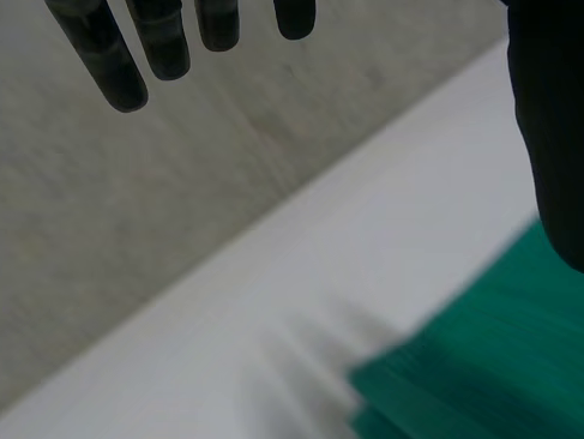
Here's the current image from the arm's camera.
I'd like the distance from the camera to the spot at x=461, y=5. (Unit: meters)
approximately 0.735 meters

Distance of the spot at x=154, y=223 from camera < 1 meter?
yes

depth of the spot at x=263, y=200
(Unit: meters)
approximately 0.663 meters

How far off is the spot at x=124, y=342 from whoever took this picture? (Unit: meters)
approximately 0.551 meters

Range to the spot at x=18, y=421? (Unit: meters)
approximately 0.531 meters

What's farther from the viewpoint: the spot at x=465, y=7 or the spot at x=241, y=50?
the spot at x=465, y=7

